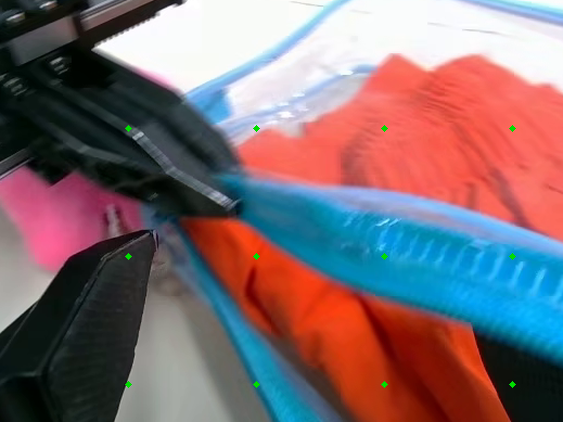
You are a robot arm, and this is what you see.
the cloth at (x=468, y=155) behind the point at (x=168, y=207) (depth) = 7 cm
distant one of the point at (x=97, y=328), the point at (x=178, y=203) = the point at (x=178, y=203)
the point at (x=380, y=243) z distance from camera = 7 cm
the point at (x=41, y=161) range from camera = 12 cm
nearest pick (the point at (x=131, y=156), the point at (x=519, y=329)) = the point at (x=519, y=329)
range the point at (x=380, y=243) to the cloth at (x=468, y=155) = 13 cm
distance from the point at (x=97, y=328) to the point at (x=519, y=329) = 6 cm
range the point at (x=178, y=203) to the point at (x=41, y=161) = 5 cm
